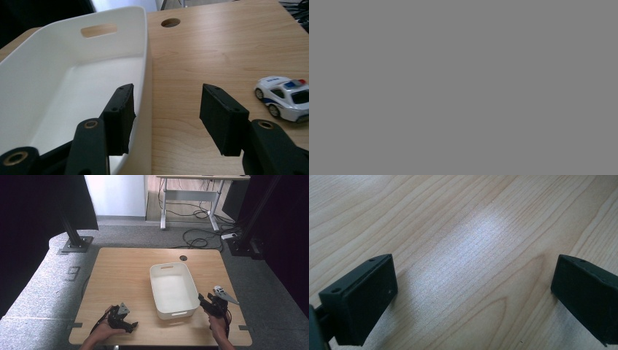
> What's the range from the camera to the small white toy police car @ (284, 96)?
~17.0 centimeters.
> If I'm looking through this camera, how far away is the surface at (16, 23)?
~113.6 centimeters.
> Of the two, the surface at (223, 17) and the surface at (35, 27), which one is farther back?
The surface at (35, 27).
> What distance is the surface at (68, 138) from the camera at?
~22.3 centimeters.
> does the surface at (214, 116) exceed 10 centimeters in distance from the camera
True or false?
False.
